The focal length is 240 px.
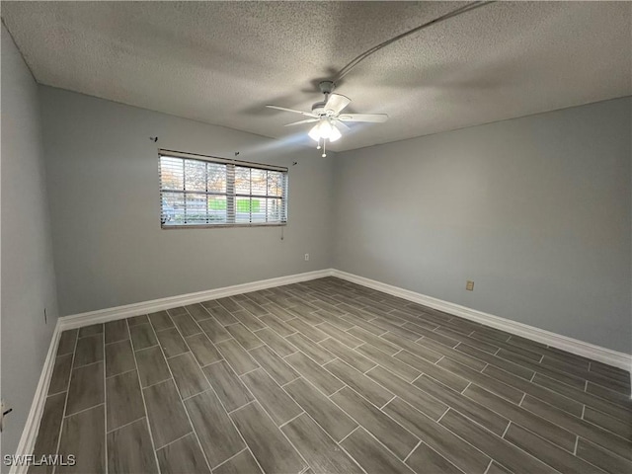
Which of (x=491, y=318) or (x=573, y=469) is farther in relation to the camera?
(x=491, y=318)

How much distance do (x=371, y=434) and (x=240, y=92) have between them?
2804 millimetres

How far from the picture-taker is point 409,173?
356 centimetres

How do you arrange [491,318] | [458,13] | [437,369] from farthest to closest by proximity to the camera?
[491,318] → [437,369] → [458,13]

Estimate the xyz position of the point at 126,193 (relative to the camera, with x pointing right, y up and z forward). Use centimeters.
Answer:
(-206, 48, 267)

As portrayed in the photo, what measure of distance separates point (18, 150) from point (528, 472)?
342 cm

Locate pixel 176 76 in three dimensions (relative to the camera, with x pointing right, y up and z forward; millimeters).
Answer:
(-1146, 1316, 2006)

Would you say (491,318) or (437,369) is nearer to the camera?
(437,369)

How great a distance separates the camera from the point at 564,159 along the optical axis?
2375mm

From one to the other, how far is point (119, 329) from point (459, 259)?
3.93 m

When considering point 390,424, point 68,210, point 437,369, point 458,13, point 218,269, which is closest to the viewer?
point 458,13

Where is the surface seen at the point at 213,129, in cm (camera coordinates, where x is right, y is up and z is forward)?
(-132, 139, 317)

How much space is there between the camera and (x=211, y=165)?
3236 millimetres

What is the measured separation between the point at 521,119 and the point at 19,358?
4.38 m

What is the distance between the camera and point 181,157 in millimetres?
2979

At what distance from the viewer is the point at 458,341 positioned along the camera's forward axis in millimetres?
2494

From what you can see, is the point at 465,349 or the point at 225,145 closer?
the point at 465,349

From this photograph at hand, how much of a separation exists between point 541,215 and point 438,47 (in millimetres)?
2065

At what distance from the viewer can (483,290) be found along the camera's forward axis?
2.93 m

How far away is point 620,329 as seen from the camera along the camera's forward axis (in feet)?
7.11

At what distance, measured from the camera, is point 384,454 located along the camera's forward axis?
1.30 meters

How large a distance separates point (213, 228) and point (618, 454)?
3.87m

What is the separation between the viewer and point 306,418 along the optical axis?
1.52 metres
